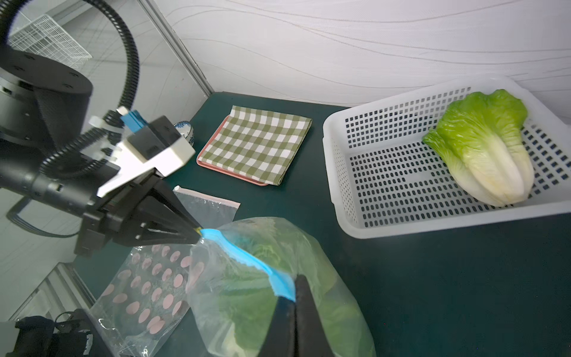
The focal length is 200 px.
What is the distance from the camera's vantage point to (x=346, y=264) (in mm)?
387

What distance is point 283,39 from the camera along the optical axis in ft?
1.79

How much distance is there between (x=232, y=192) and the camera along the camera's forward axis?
56.3 cm

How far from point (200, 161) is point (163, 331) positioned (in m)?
0.42

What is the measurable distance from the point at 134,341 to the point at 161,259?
153mm

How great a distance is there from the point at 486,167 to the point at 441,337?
10.28 inches

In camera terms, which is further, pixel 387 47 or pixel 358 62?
pixel 358 62

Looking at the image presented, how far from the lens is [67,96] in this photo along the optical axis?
182 mm

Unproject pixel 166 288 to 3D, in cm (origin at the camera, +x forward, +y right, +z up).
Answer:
(46.6, -29.2, -24.8)

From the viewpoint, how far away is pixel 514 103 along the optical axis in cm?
33.1

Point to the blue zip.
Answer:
[247, 259]

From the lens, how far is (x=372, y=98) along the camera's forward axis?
0.56m

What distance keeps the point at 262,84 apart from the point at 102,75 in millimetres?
479

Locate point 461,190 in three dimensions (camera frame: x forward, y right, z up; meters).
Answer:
(0.393, 0.334, -0.030)

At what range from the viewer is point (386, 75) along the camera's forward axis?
0.50m

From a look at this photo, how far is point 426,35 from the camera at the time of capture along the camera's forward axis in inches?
15.75

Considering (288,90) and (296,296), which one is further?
(288,90)

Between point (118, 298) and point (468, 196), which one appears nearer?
point (468, 196)
